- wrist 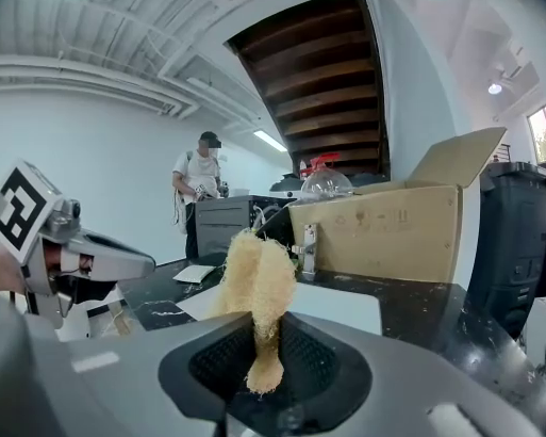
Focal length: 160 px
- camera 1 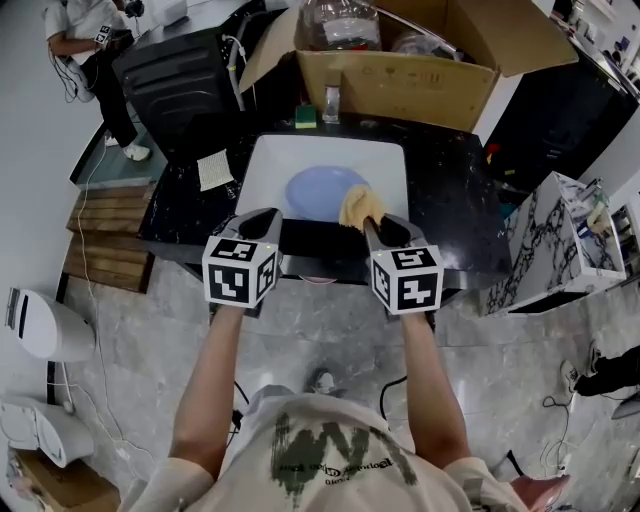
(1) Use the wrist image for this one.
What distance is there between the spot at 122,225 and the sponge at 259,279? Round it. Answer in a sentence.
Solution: Going straight from the spot at 122,225 to the sponge at 259,279 covers 2.28 m.
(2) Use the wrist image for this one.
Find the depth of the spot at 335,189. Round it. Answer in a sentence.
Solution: The spot at 335,189 is at a depth of 0.64 m.
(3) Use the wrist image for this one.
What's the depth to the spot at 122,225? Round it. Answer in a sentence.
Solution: The spot at 122,225 sits 1.50 m from the camera.
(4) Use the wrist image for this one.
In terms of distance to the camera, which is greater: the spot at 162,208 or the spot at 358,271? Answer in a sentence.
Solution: Between the spot at 358,271 and the spot at 162,208, the one that lies farther from the camera is the spot at 162,208.
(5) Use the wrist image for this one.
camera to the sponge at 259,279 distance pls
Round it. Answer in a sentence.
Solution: The distance from the camera to the sponge at 259,279 is 0.09 m.
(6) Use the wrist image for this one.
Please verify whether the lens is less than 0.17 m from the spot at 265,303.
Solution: Yes
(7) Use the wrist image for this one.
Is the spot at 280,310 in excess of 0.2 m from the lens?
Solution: No
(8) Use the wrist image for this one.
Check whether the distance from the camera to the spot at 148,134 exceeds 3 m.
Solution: No
